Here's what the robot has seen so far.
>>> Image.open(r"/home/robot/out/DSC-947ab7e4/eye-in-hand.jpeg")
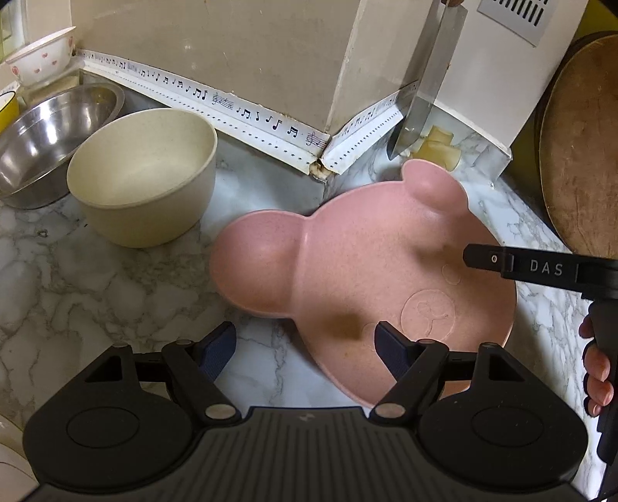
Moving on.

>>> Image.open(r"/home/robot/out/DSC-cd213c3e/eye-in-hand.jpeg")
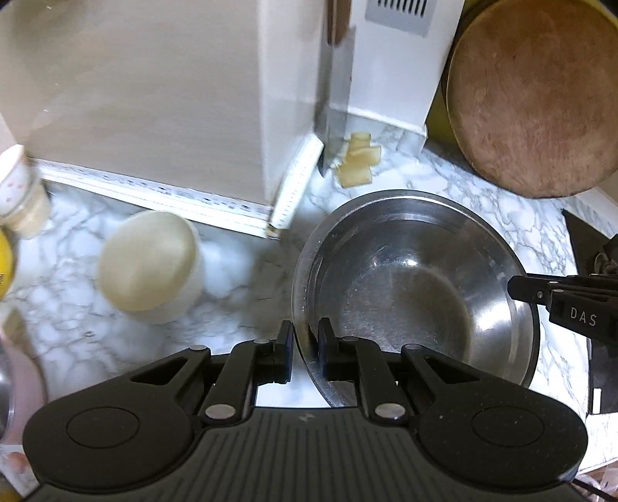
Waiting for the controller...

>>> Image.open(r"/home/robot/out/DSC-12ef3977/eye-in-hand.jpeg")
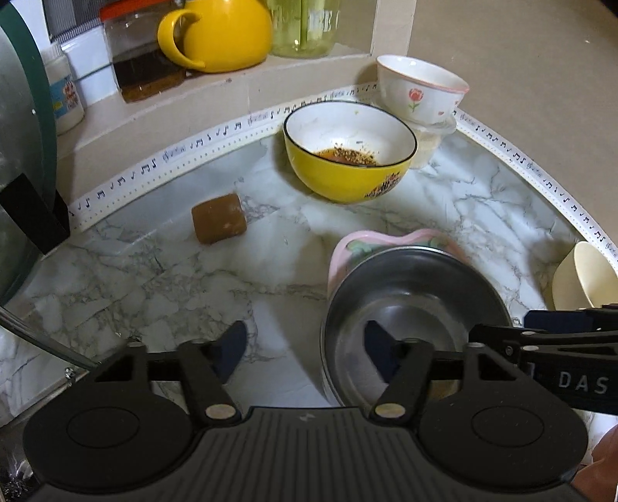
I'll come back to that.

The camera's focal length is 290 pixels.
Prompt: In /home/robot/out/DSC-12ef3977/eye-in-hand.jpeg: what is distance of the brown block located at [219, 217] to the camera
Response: 263 millimeters

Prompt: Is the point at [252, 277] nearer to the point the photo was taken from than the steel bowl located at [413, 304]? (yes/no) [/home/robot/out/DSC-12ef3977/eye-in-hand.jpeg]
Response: No

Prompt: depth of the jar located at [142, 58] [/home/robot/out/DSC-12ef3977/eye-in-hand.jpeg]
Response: 173 millimeters

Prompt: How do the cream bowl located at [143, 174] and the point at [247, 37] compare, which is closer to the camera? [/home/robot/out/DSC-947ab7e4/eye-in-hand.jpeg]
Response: The point at [247, 37]

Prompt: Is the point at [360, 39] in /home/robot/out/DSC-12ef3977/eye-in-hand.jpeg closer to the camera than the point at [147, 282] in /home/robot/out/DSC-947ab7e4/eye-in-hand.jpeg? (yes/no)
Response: No

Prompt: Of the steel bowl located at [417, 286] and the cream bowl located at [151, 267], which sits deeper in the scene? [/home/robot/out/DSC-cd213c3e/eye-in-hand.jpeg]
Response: The cream bowl

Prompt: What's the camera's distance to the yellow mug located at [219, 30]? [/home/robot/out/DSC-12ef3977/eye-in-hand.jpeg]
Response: 187 millimeters

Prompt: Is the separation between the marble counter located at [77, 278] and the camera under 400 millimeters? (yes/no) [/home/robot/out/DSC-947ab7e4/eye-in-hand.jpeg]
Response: Yes

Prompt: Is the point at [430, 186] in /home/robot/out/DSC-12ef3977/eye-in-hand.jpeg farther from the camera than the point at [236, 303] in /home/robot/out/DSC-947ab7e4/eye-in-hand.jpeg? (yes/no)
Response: Yes

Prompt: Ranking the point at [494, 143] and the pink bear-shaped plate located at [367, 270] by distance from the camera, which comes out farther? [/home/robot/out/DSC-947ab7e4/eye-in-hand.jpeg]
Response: The point at [494, 143]

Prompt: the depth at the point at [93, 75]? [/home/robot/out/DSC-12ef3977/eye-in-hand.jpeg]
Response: 188 millimeters

